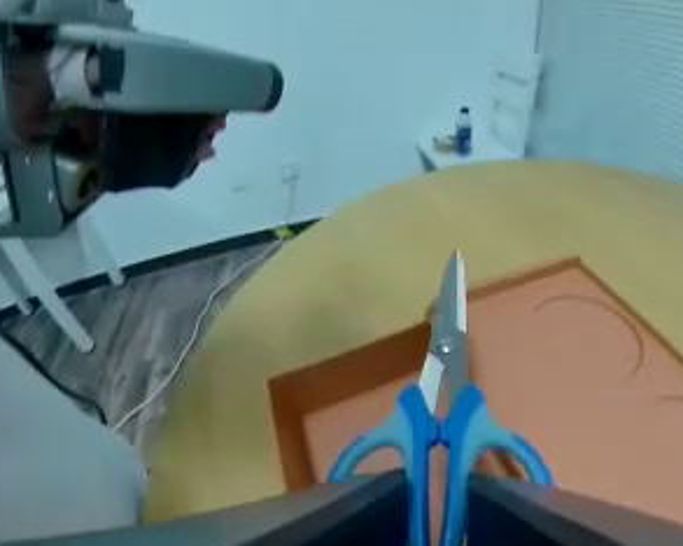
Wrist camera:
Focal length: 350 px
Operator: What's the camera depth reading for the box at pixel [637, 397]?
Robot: 149 millimetres or so.
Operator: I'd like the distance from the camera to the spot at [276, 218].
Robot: 1960 millimetres.
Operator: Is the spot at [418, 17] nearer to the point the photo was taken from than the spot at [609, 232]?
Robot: no
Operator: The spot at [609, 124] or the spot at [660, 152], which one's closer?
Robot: Should be the spot at [660, 152].
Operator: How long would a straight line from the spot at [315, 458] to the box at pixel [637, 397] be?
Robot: roughly 225 millimetres
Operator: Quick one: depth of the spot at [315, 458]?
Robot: That's 246 millimetres.
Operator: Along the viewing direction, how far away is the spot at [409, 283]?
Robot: I'd estimate 376 millimetres.
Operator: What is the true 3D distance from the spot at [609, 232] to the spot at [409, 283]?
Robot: Straight line: 295 millimetres.
